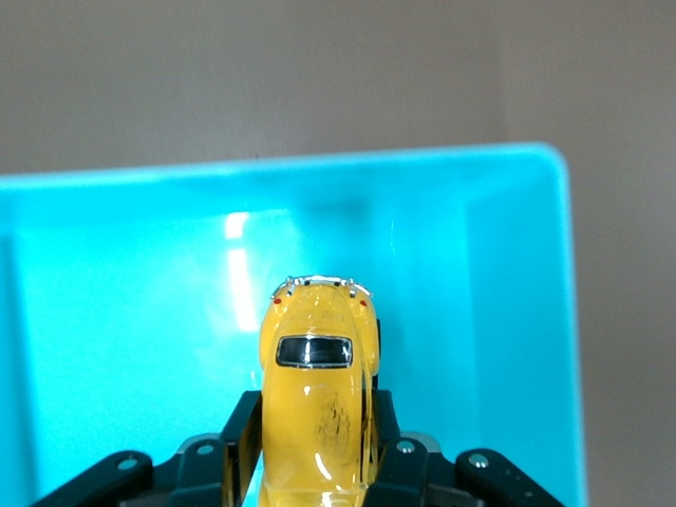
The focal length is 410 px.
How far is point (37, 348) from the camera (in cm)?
26.4
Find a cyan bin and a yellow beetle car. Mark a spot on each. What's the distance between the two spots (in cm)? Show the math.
Cyan bin: pixel (142, 274), depth ≈ 26.6 cm
Yellow beetle car: pixel (318, 348), depth ≈ 13.5 cm
Difference in the image plane ≈ 12.4 cm
Depth difference = 26.6 − 13.5 = 13.1 cm
Total distance = √(difference in the image plane² + depth difference²) = √(12.4² + 13.1²) = 18.0 cm
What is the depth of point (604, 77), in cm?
28.1
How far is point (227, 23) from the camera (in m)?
0.269
